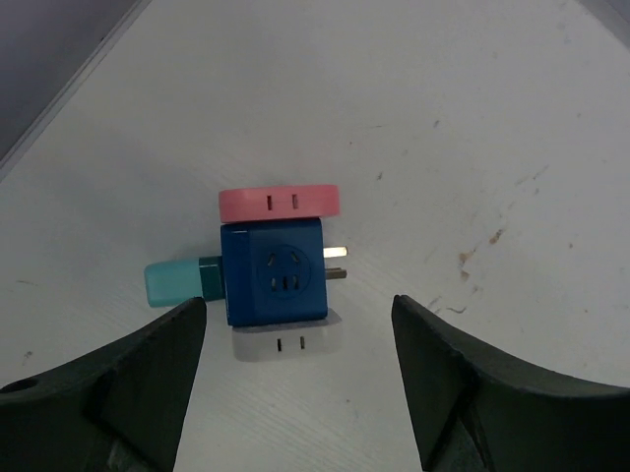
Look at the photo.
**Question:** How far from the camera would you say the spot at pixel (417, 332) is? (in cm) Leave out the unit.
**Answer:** 11.3

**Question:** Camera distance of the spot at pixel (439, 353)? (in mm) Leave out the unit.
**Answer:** 94

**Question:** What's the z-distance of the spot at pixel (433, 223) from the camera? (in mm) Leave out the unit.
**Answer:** 296

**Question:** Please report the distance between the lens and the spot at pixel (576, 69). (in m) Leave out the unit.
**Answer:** 0.316

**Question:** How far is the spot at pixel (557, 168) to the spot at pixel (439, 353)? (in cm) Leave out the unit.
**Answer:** 28.8

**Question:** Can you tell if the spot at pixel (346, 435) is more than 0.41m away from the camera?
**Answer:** Nope.

